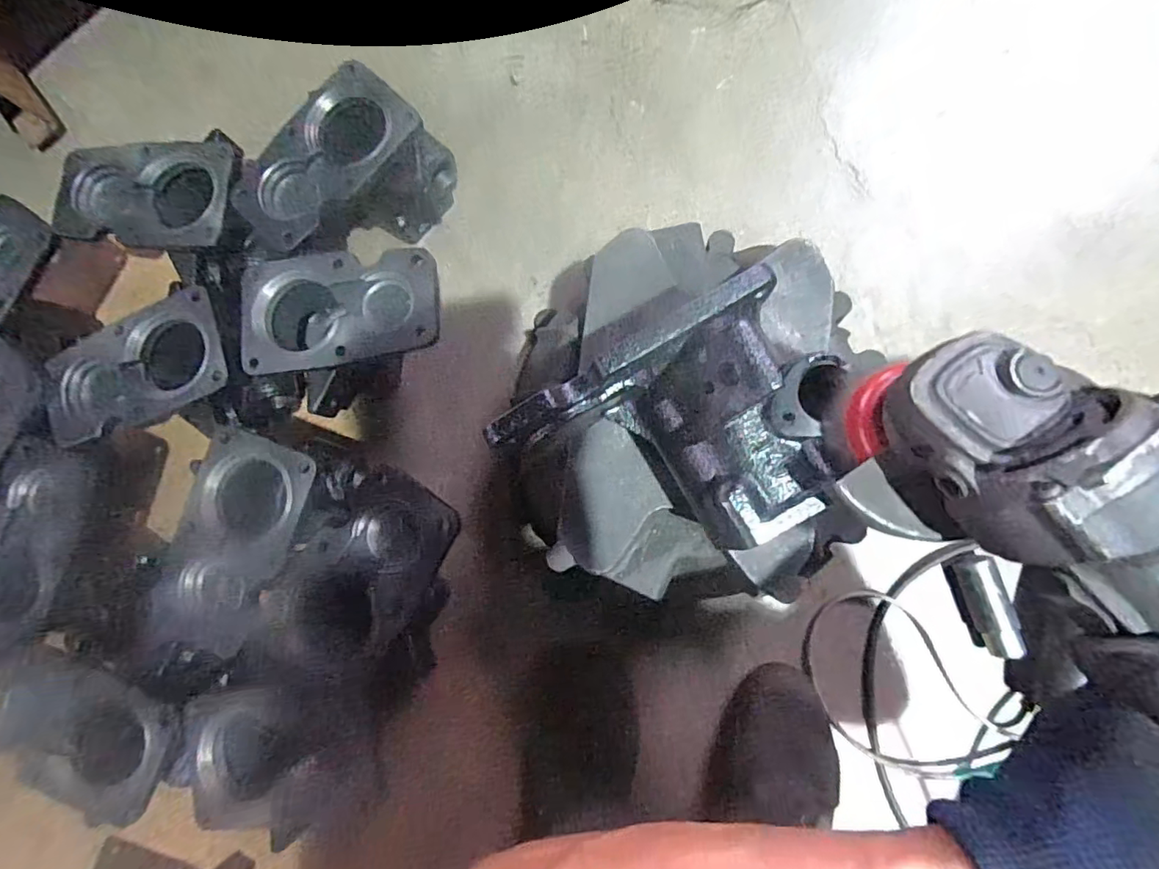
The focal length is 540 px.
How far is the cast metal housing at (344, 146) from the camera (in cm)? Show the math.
Edges: (409, 103), (269, 252)
Physical size ≈ 22.2 cm
Size in pixels = √((409 - 269)² + (252 - 103)²) = 204 px
Distance = focal length · physical size / size in pixels = 540 · 22.2 / 204 = 58.8 cm
